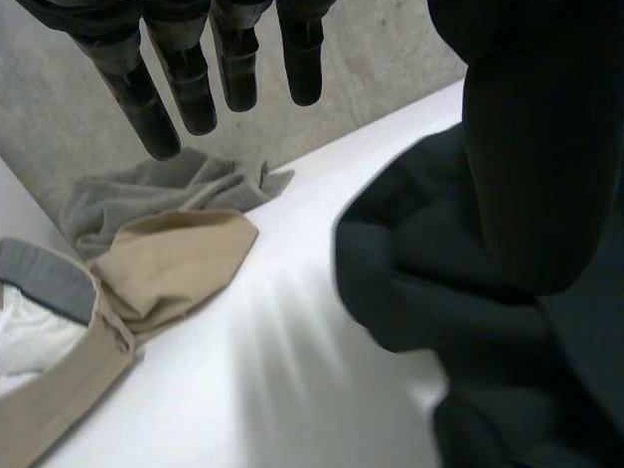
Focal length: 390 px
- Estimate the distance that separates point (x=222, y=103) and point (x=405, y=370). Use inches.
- 22.6 in
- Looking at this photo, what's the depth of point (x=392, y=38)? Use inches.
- 27.4 in
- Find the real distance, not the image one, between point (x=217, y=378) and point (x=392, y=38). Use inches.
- 25.7 in
